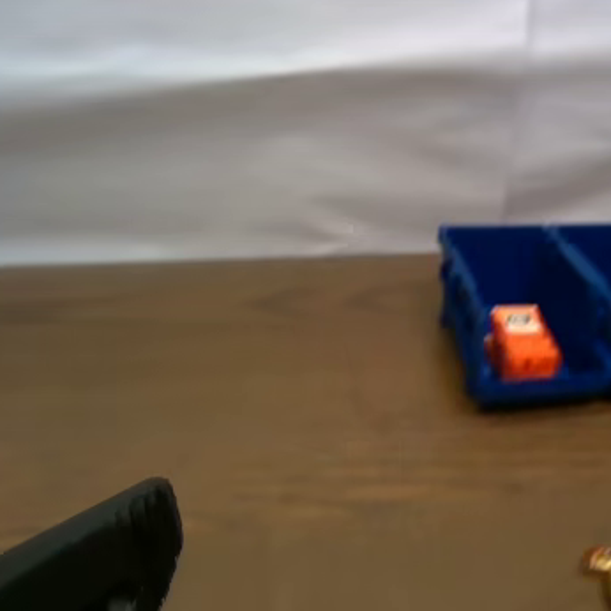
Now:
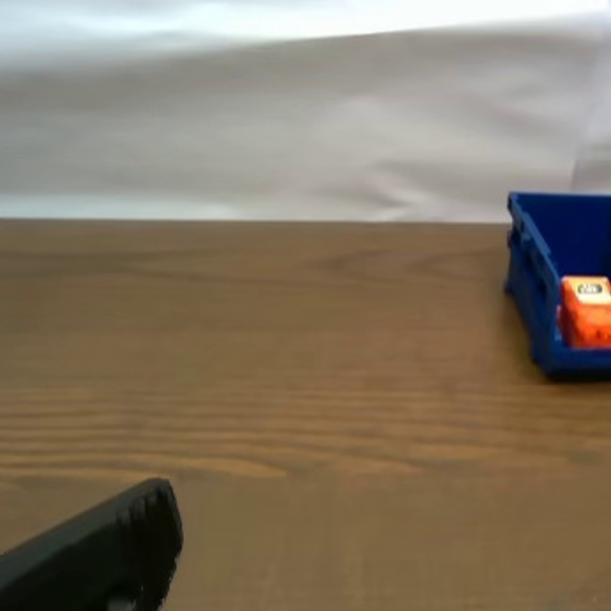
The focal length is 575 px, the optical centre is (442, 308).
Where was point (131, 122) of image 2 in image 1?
[53, 167]
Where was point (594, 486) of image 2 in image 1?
[525, 517]
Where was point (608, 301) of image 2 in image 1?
[536, 330]
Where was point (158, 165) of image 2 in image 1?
[84, 208]
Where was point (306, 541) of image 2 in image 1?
[238, 596]
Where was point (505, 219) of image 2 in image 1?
[439, 250]
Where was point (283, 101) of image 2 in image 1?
[211, 141]
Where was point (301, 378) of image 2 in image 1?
[234, 425]
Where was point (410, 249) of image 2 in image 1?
[347, 284]
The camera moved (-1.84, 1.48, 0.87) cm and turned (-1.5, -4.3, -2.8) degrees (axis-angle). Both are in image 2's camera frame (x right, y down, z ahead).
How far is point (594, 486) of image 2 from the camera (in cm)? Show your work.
Same point in image 1: (525, 517)
Lens distortion: small
Corrected for the turn = (525, 517) rotated by (1.5, 4.3, 2.8) degrees = (559, 508)
Shift in x = 559 − 594 = -35 px
Pixels from centre = 559 − 442 = 117 px
Depth = (focal length × move right − pixels from centre × move ahead) / shift = (575 × (-1.84) − 117 × 0.87) / (-35) = (-1058 − 101.79) / (-35) = -1159.79 / (-35) = 33.1 cm
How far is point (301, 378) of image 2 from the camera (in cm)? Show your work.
Same point in image 1: (234, 425)
Lens distortion: small
Corrected for the turn = (234, 425) rotated by (1.5, 4.3, 2.8) degrees = (278, 398)
Shift in x = 278 − 301 = -23 px
Pixels from centre = 278 − 442 = -164 px
Depth = (focal length × move right − pixels from centre × move ahead) / shift = (575 × (-1.84) − (-164) × 0.87) / (-23) = (-1058 − (-142.68)) / (-23) = -915.32 / (-23) = 39.8 cm
